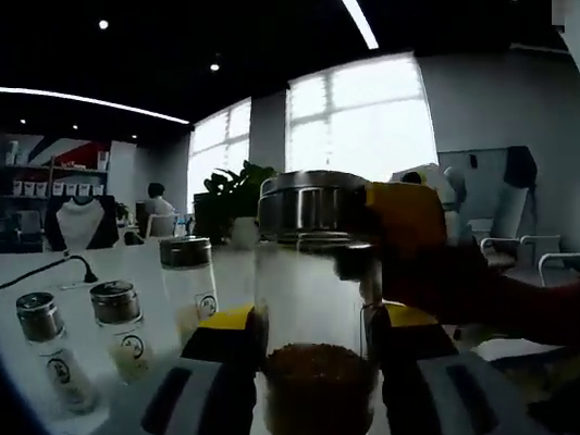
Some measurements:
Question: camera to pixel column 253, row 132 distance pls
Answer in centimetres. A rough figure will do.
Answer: 304 cm.

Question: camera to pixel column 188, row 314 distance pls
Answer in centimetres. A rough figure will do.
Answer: 19 cm.

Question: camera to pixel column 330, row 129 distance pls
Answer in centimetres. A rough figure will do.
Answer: 246 cm.

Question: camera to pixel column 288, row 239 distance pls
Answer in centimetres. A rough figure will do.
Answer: 8 cm.

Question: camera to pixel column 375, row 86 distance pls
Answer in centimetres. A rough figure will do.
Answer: 213 cm.

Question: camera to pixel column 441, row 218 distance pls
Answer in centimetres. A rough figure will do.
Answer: 8 cm.

